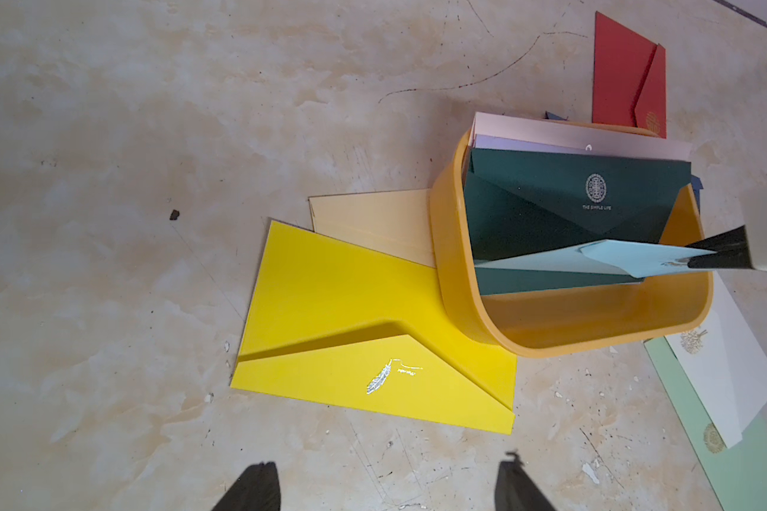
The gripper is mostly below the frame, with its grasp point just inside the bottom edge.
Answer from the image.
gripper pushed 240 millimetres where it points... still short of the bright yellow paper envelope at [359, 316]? no
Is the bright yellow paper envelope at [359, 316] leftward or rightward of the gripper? left
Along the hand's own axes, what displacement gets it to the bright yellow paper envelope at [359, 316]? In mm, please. left by 14 millimetres, down by 82 millimetres, forward by 189 millimetres
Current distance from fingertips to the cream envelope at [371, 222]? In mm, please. 238 millimetres
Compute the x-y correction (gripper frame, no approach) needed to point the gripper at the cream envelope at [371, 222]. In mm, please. left by 5 millimetres, down by 29 millimetres
